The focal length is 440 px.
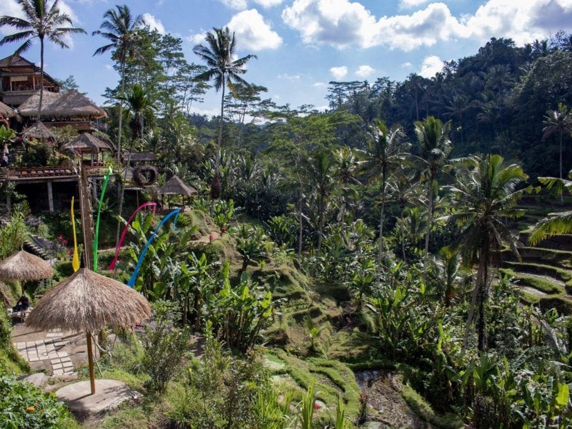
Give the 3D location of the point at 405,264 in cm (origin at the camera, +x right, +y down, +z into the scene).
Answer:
(797, 334, 2967)

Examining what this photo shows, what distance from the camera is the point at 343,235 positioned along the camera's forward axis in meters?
29.0

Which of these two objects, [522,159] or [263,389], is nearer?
[263,389]

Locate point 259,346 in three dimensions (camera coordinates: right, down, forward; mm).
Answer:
(-770, 3750, 12545)

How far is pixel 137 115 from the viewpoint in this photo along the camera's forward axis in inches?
774

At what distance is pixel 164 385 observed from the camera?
26.5 feet

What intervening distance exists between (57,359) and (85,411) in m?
3.18

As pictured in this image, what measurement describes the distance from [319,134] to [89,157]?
16.6 m

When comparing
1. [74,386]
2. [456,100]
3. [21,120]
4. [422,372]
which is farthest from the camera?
[456,100]

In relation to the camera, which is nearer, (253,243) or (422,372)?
(422,372)

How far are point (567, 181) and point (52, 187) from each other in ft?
68.9

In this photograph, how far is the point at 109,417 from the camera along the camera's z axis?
6.97 metres

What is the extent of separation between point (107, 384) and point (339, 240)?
18891mm

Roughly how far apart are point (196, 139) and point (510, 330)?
26.8 m

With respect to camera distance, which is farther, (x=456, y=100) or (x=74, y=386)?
(x=456, y=100)

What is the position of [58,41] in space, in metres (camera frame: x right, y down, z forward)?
(-13.53, -10.32, 25.89)

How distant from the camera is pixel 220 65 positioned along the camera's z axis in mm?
26484

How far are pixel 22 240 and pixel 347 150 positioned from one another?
20031 mm

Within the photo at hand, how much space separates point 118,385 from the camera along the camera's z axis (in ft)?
26.0

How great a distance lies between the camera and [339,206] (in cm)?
3345

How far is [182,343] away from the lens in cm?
821

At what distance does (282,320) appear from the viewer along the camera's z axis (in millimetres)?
15942

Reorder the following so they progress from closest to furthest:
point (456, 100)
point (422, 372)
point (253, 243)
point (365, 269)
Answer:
point (422, 372), point (253, 243), point (365, 269), point (456, 100)
